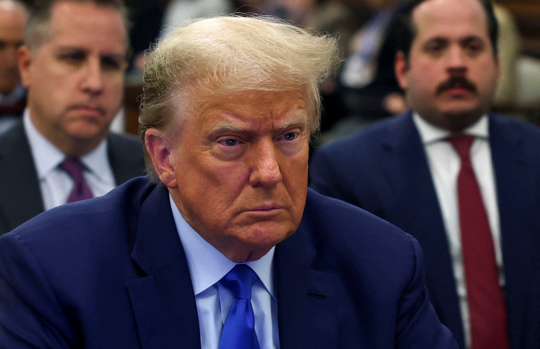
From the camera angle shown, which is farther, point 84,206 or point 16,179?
point 16,179

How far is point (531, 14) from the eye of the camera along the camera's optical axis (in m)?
13.0

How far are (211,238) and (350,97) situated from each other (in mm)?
6777

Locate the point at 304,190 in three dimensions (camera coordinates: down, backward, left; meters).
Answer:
(0.04, -3.30, -0.08)

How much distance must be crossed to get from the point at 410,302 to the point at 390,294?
92mm

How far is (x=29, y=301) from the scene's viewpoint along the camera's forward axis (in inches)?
121

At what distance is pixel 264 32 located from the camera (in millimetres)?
3180

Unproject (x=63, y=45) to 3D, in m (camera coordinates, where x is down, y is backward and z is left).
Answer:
(-0.49, -5.37, 0.78)

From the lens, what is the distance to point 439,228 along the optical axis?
5.08 metres

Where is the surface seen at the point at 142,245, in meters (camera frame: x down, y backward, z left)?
(0.17, -3.37, 0.30)

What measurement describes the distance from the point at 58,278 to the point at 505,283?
7.53 feet

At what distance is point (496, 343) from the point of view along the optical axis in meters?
4.91

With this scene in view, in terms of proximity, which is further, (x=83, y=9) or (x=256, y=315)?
(x=83, y=9)

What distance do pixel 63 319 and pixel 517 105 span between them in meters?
6.54

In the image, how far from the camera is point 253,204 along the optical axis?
3.15 m

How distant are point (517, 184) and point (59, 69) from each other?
1.77 m

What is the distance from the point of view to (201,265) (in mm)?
3402

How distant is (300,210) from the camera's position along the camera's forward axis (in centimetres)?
328

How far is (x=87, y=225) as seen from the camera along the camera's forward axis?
132 inches

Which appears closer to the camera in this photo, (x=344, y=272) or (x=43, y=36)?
(x=344, y=272)

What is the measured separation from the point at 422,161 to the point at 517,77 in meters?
4.41
